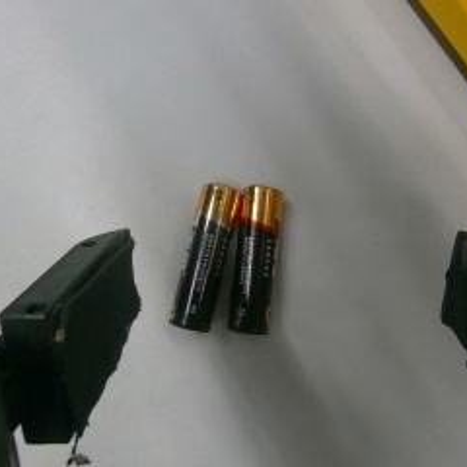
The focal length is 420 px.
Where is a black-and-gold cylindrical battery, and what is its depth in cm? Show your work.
Position in the image: (199, 281)
Opposite edges: (188, 327), (225, 186)
Size in pixels = √((225 - 188)² + (327 - 186)²) = 146 px
Actual size ≈ 4.8 cm
Distance = focal length × actual size / size in pixels = 420 × 4.8 / 146 = 13.8 cm
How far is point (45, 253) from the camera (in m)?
0.149
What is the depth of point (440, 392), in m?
0.147
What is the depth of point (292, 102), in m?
0.162
